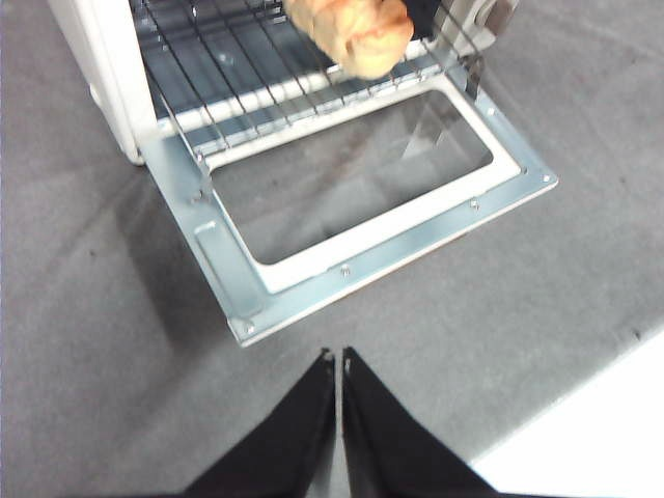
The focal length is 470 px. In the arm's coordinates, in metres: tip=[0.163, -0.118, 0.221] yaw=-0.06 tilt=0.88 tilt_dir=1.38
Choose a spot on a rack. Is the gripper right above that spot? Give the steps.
Rack: at (215, 75)
Spot straight below the gripper: (291, 443)
Offset right in the image ≈ -0.076 m
Offset up in the image ≈ 0.262 m
Image right, in the arm's axes = (cos(yaw), sin(yaw)) = (cos(-0.06), sin(-0.06)) = (0.998, -0.060)
Image up, in the arm's axes = (-sin(yaw), cos(yaw)) = (0.060, 0.998)
Move = offset right × image right + offset up × image up = -0.076 × (0.998, -0.060) + 0.262 × (0.060, 0.998) = (-0.060, 0.266) m
New position = tip + move = (0.163, -0.118) + (-0.060, 0.266) = (0.103, 0.148) m
Distance to move = √((-0.060)² + 0.266²) = 0.273 m
Lined up (within 0.02 m)? 0.273 ≥ 0.02, so no
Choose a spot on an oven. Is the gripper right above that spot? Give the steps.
Oven: at (307, 178)
Spot straight below the gripper: (291, 443)
Offset right in the image ≈ 0.003 m
Offset up in the image ≈ 0.209 m
Image right, in the arm's axes = (cos(yaw), sin(yaw)) = (cos(-0.06), sin(-0.06)) = (0.998, -0.060)
Image up, in the arm's axes = (-sin(yaw), cos(yaw)) = (0.060, 0.998)
Move = offset right × image right + offset up × image up = 0.003 × (0.998, -0.060) + 0.209 × (0.060, 0.998) = (0.016, 0.208) m
New position = tip + move = (0.163, -0.118) + (0.016, 0.208) = (0.179, 0.090) m
Distance to move = √(0.016² + 0.208²) = 0.209 m
Lined up (within 0.02 m)? 0.209 ≥ 0.02, so no
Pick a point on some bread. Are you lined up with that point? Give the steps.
Bread: at (365, 35)
Spot straight below the gripper: (291, 443)
Offset right in the image ≈ 0.030 m
Offset up in the image ≈ 0.243 m
Image right, in the arm's axes = (cos(yaw), sin(yaw)) = (cos(-0.06), sin(-0.06)) = (0.998, -0.060)
Image up, in the arm's axes = (-sin(yaw), cos(yaw)) = (0.060, 0.998)
Move = offset right × image right + offset up × image up = 0.030 × (0.998, -0.060) + 0.243 × (0.060, 0.998) = (0.045, 0.241) m
New position = tip + move = (0.163, -0.118) + (0.045, 0.241) = (0.208, 0.123) m
Distance to move = √(0.045² + 0.241²) = 0.245 m
Lined up (within 0.02 m)? 0.245 ≥ 0.02, so no
